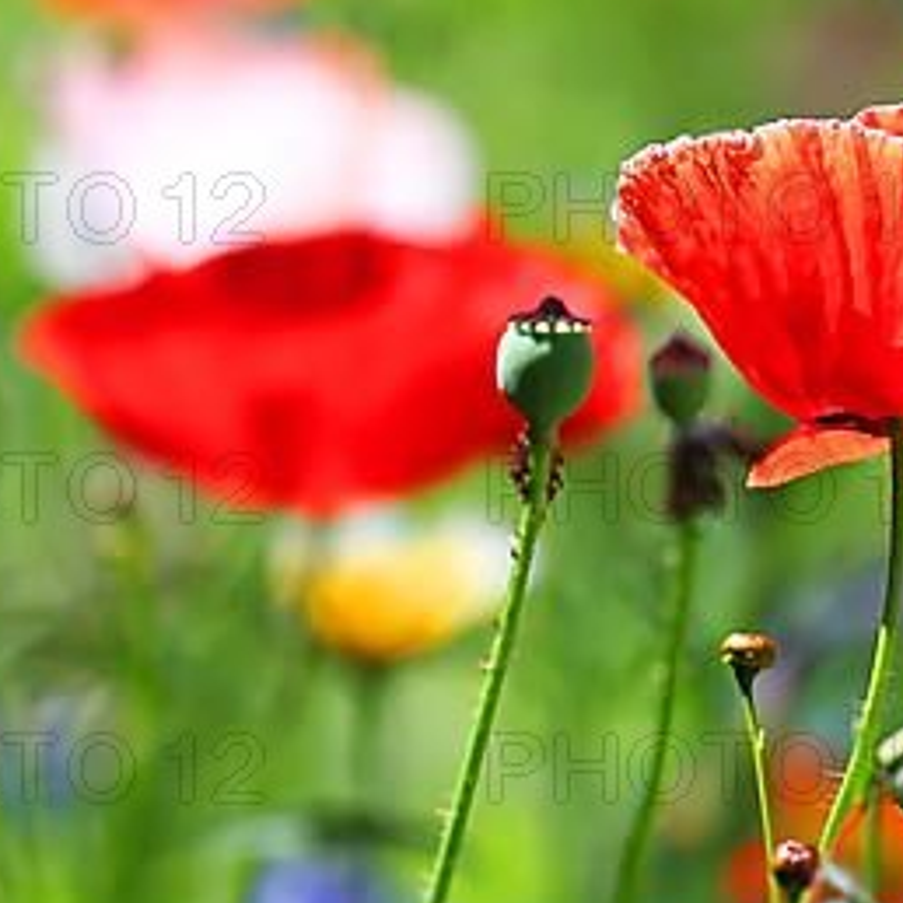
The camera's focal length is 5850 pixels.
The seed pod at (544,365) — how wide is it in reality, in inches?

Something like 0.4 inches.

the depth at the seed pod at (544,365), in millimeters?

614 millimeters, roughly.

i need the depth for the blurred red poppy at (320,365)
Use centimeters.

Maybe 79.7 centimeters.

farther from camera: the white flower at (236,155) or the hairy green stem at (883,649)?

I think the white flower.

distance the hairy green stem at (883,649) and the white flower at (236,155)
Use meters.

Around 0.357 meters.

